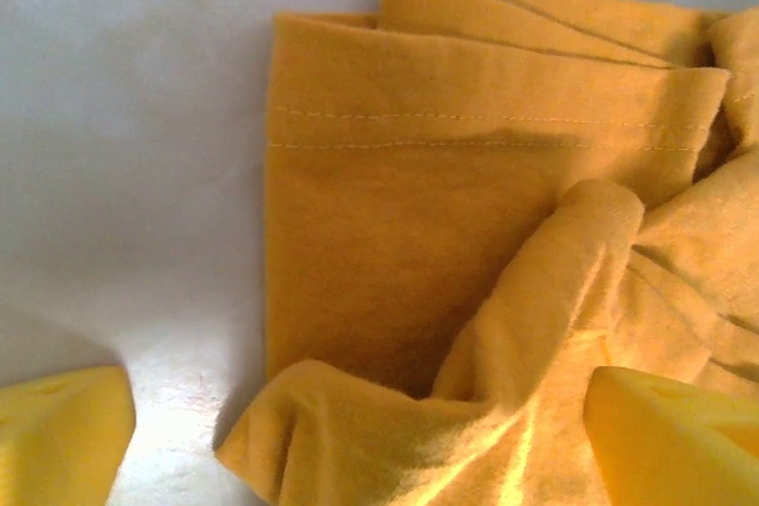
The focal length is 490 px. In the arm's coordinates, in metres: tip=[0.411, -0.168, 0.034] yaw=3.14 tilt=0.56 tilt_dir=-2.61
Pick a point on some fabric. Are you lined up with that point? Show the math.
Fabric: pixel (493, 225)
Going straight down, the gripper lands at: (357, 389)
Gap right in the image: about 0.036 m
Gap up in the image: about 0.028 m
Image right, in the arm's axes = (cos(yaw), sin(yaw)) = (cos(3.14), sin(3.14)) = (-1.000, 0.002)
Image up, in the arm's axes = (-sin(yaw), cos(yaw)) = (-0.002, -1.000)
Move = gap right * image right + gap up * image up = 0.036 * (-1.000, 0.002) + 0.028 * (-0.002, -1.000) = (-0.036, -0.028) m
Target = tip + move = (0.411, -0.168) + (-0.036, -0.028) = (0.375, -0.196) m
Distance to move = sqrt((-0.036)^2 + (-0.028)^2) = 0.046 m
Lined up (within 0.02 m)? 0.046 >= 0.02, so no
